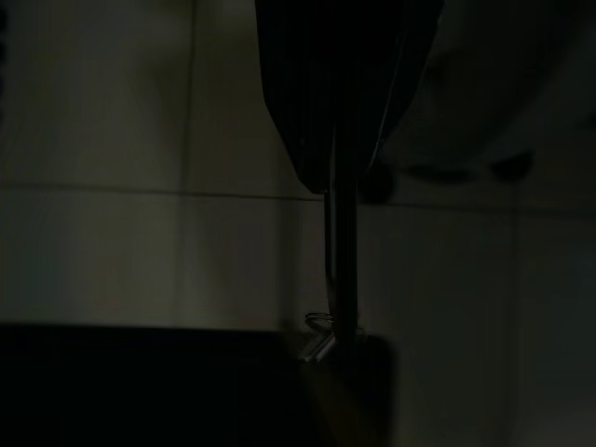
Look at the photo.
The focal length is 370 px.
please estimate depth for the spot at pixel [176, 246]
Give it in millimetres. 654 millimetres
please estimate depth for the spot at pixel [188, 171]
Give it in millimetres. 649 millimetres
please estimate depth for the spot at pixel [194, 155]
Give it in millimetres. 648 millimetres
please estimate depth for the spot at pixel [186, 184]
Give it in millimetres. 649 millimetres
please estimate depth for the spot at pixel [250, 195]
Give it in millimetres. 641 millimetres
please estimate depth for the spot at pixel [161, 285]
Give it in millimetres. 660 millimetres
